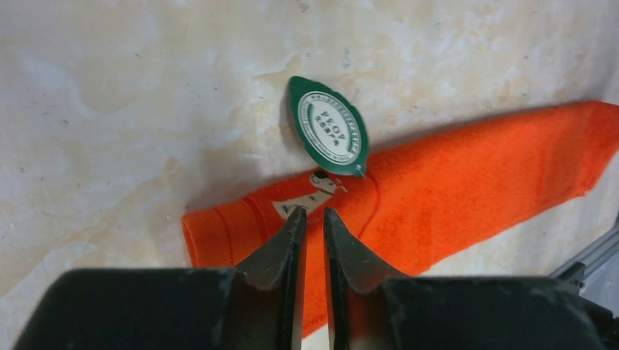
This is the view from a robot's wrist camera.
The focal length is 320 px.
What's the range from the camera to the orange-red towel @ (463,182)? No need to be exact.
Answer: 0.25 meters
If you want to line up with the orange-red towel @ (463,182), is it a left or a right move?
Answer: right
